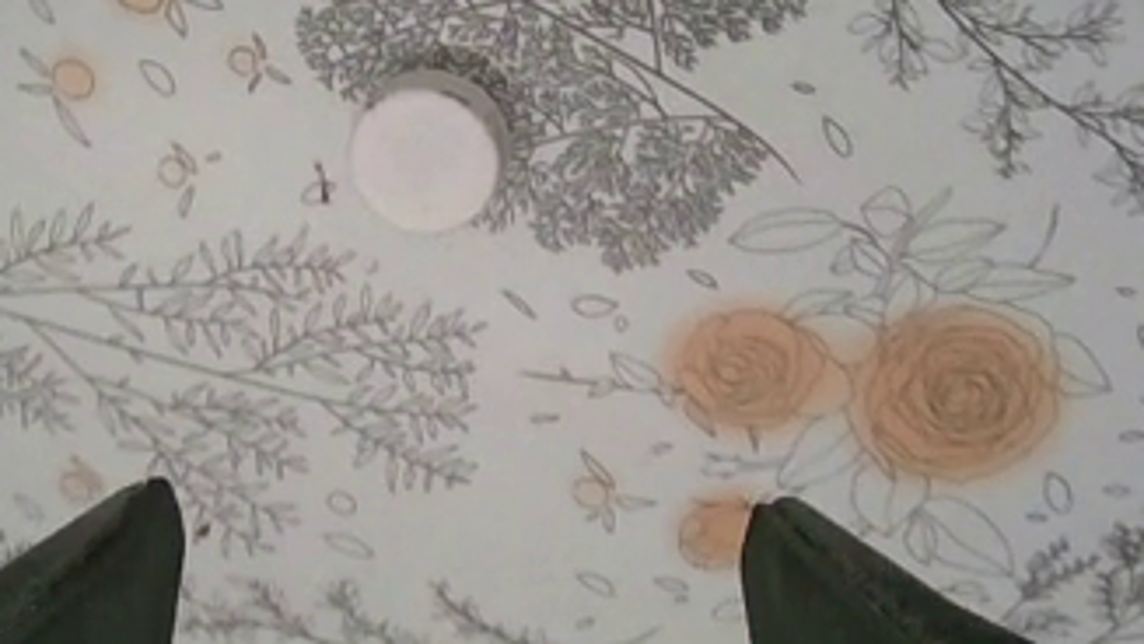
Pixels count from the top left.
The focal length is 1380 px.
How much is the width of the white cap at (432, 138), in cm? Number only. 2.7
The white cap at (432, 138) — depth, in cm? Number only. 25.5
